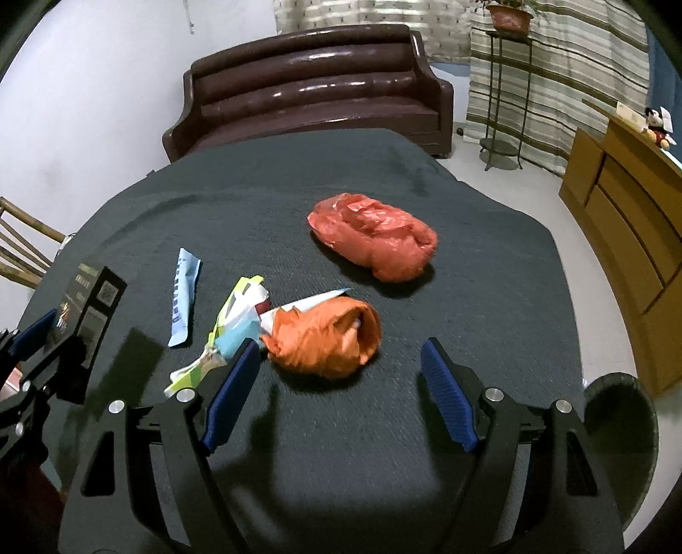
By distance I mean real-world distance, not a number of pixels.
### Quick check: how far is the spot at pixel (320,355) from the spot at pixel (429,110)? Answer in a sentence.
I get 1.686 m.

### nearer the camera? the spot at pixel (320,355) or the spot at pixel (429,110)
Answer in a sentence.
It's the spot at pixel (320,355).

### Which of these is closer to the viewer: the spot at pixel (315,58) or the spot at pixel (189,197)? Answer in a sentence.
It looks like the spot at pixel (189,197) is nearer.

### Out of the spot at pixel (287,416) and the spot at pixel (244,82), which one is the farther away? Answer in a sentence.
The more distant is the spot at pixel (244,82).

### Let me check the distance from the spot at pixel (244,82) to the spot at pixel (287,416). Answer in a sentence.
My estimate is 2.127 m.

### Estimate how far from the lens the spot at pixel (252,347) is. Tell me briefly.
0.102 m from the camera.

